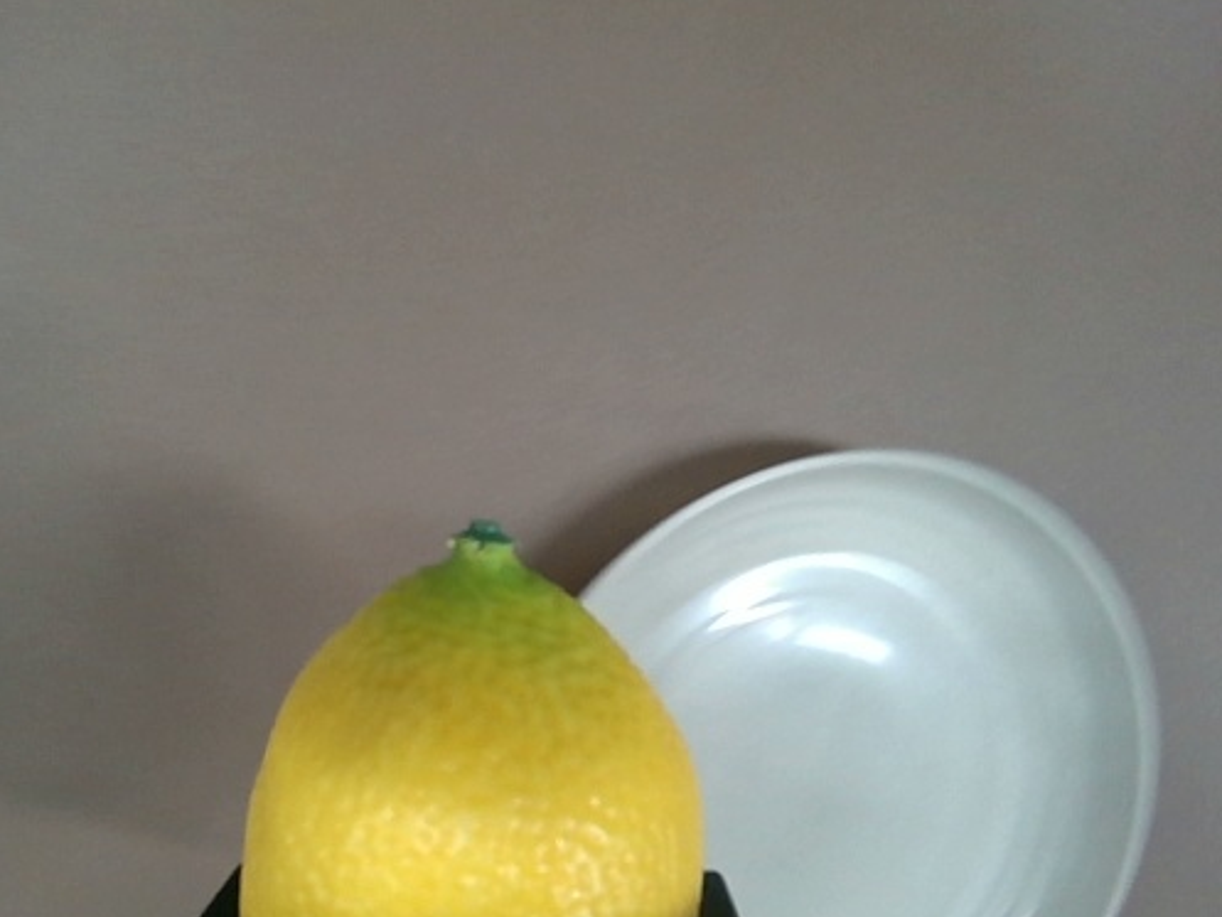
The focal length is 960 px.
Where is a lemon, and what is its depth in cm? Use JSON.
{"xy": [473, 851], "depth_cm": 10.7}
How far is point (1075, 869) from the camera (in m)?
0.293
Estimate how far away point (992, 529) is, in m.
0.263
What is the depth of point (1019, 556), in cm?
26.9
